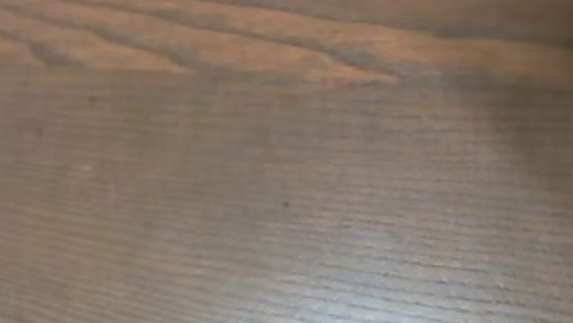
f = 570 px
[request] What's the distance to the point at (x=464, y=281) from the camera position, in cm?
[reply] Maybe 22.5 cm.
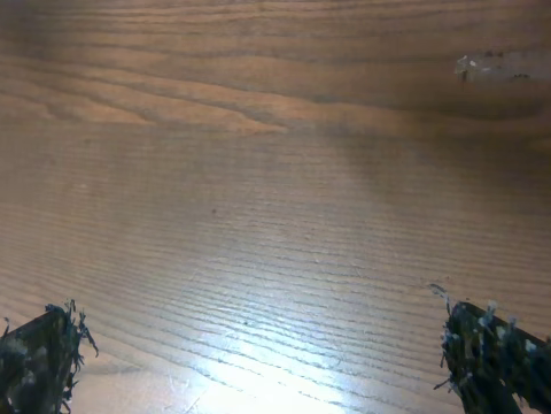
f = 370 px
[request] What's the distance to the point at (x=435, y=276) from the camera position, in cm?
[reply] Maybe 22.2 cm.
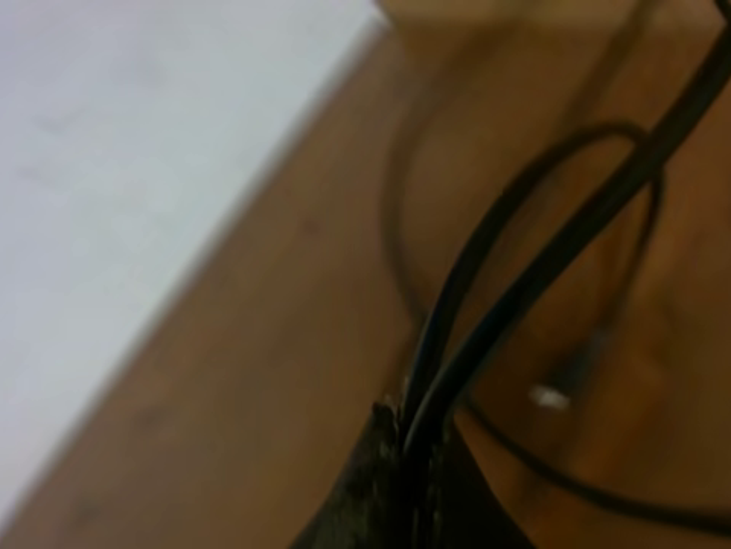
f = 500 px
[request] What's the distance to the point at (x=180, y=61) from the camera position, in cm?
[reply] Maybe 37.5 cm.
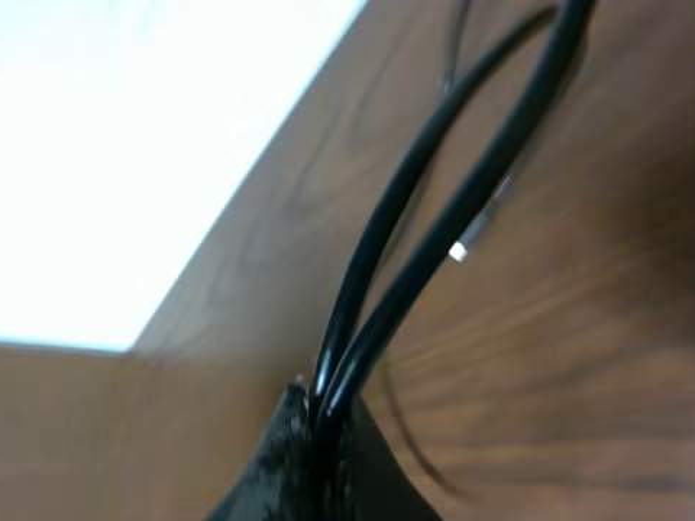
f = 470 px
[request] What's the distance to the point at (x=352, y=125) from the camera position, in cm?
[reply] Maybe 34.2 cm.
